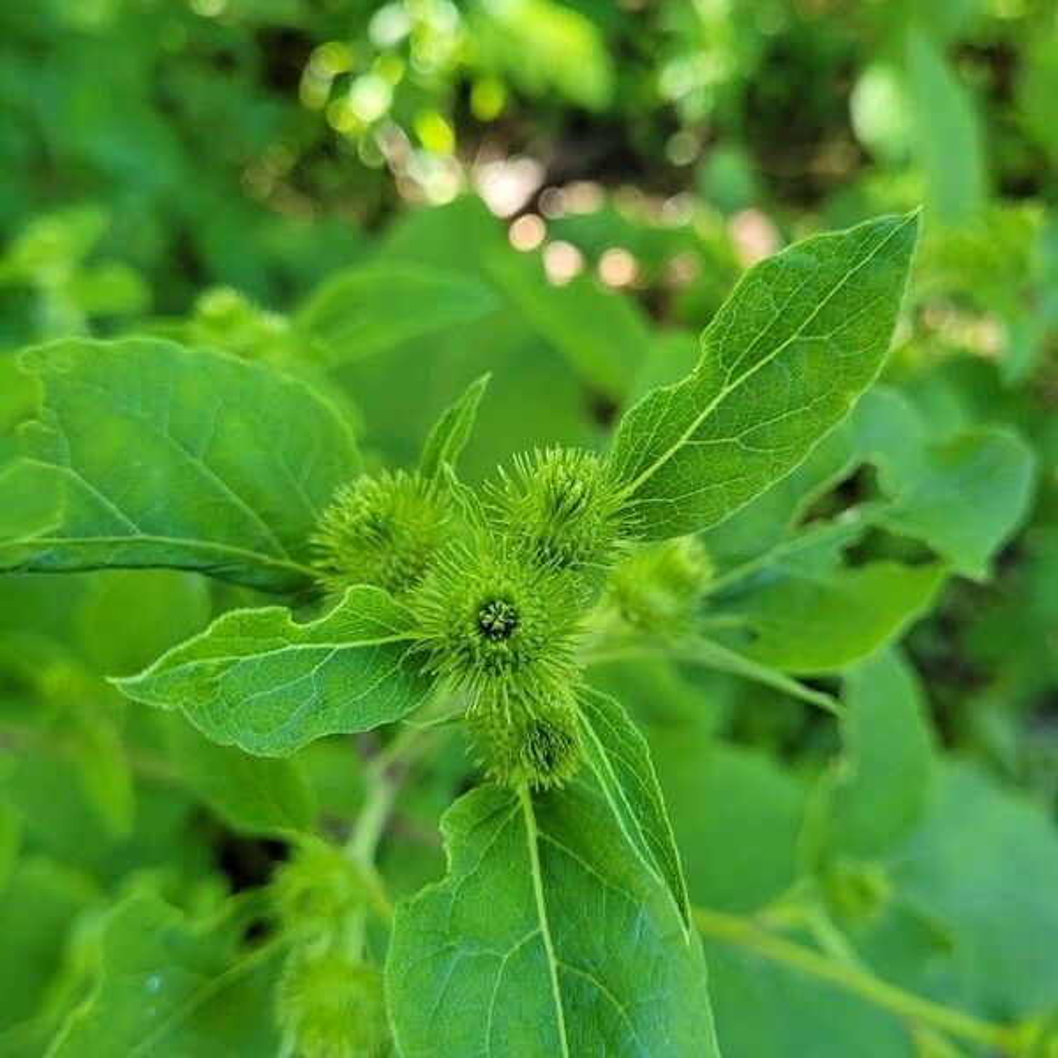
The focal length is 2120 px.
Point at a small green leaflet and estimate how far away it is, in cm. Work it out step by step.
Pixel: (545, 940)
Opposite edges: (404, 901), (704, 990)
Size in the image = sqrt((704 - 404)^2 + (990 - 901)^2) = 313 px
Physical size ≈ 3.8 cm
Depth = focal length * physical size / size in the image = 2120 * 3.8 / 313 = 25.7 cm
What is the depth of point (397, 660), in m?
0.249
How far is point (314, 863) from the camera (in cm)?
30.5
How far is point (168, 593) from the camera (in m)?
0.366
